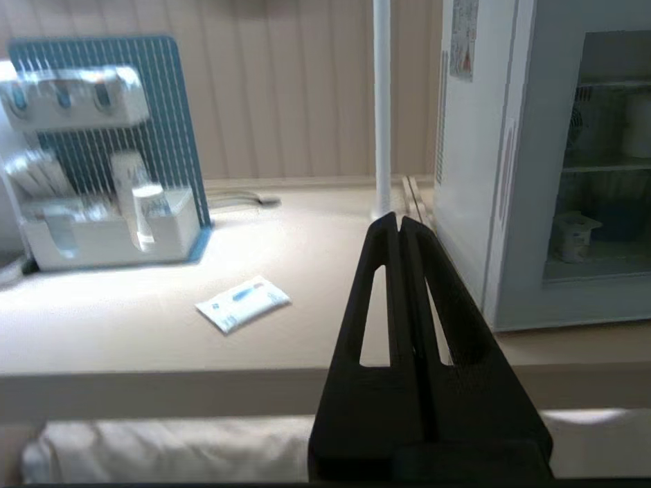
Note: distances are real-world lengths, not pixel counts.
Q1. How much is the distance from the point at <235, 323> to the point at <532, 218>? Reply in plain English.
A1. Taking depth into account, the point at <235, 323> and the point at <532, 218> are 44.6 cm apart.

Q2. How much is the distance from the point at <602, 95> to the point at <523, 187>? Reply in plain English.
A2. Taking depth into account, the point at <602, 95> and the point at <523, 187> are 33.9 cm apart.

Q3. How much is the distance from the point at <27, 235> to the point at <528, 201>? Reply in plain English.
A3. Taking depth into account, the point at <27, 235> and the point at <528, 201> are 84.8 cm apart.

